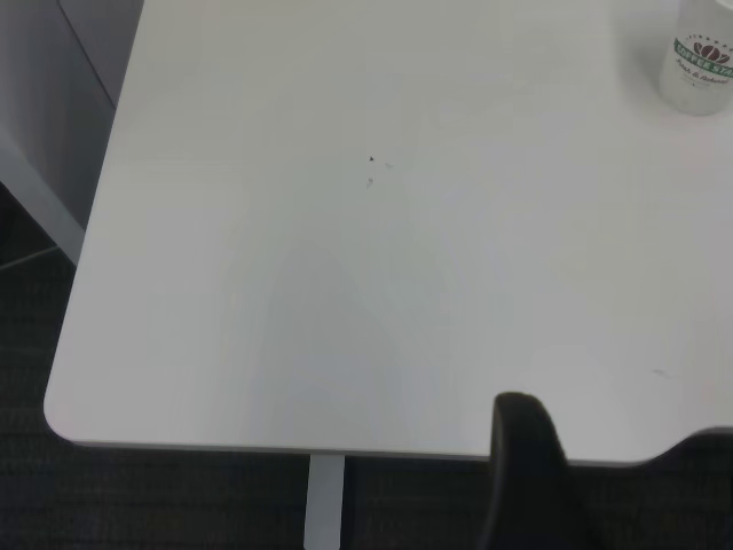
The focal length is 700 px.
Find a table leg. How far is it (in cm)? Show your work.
Position in the image: (324, 474)
Endpoints: (306, 501), (342, 503)
Size in pixels = sqrt((342 - 306)**2 + (503 - 501)**2) = 36 px
Physical size ~ 6.5 cm
Distance from the camera = focal length * physical size / size in pixels = 700 * 6.5 / 36 = 126.4 cm
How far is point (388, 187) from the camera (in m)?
0.557
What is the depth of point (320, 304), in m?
0.516
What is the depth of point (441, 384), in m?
0.487
